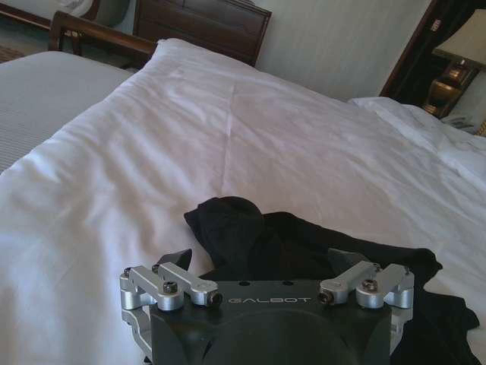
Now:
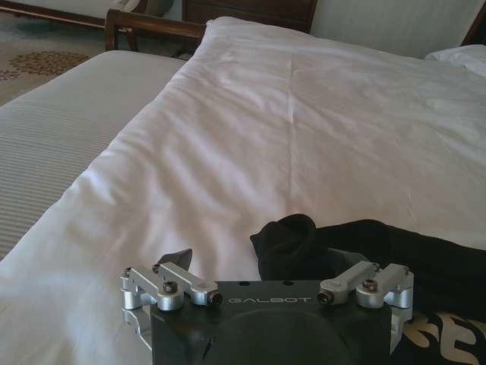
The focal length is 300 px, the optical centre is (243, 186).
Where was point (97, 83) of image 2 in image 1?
[37, 80]
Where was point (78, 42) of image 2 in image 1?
[12, 36]
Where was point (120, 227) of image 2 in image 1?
[64, 202]
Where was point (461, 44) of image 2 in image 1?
[378, 95]
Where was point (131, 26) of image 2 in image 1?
[78, 31]
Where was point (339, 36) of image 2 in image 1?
[280, 73]
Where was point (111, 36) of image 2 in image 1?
[56, 37]
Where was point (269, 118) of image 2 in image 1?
[209, 129]
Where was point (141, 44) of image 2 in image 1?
[86, 50]
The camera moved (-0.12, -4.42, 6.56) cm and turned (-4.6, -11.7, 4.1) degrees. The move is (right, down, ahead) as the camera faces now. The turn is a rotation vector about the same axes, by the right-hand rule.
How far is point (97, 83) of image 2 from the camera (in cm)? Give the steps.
Same point in image 1: (37, 80)
Lens distortion: small
Without the rotation = (37, 80) rotated by (4.6, 11.7, -4.1) degrees = (106, 77)
Shift in x = 106 - 97 = 9 px, too small to triangulate
Estimated depth ≈ 103.9 cm
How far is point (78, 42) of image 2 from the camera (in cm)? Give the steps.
Same point in image 1: (12, 36)
Lens distortion: small
Without the rotation = (12, 36) rotated by (4.6, 11.7, -4.1) degrees = (81, 40)
Shift in x = 81 - 78 = 3 px, too small to triangulate
Estimated depth ≈ 276.0 cm
